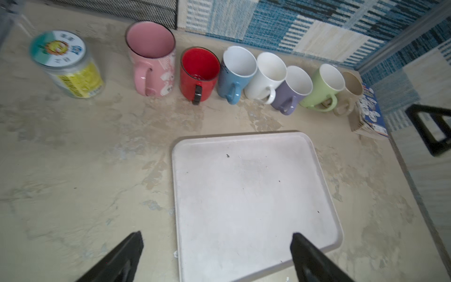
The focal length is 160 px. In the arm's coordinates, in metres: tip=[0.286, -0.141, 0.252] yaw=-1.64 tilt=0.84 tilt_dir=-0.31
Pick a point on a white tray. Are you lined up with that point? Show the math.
White tray: at (243, 195)
Spot straight below the gripper: (183, 206)
Gap right in the picture: about 0.131 m
Gap up in the picture: about 0.019 m
Picture right, in the arm's axes = (cos(yaw), sin(yaw)) = (cos(-1.64), sin(-1.64)) = (-0.069, -0.998)
Picture up, in the arm's axes = (-sin(yaw), cos(yaw)) = (0.998, -0.069)
Move = gap right * picture right + gap up * picture up = 0.131 * (-0.069, -0.998) + 0.019 * (0.998, -0.069) = (0.010, -0.132) m
New position = tip + move = (0.286, -0.141) + (0.010, -0.132) = (0.296, -0.273) m
Distance to move = sqrt(0.010^2 + (-0.132)^2) = 0.132 m
Lined up (within 0.02 m)? 0.132 >= 0.02, so no
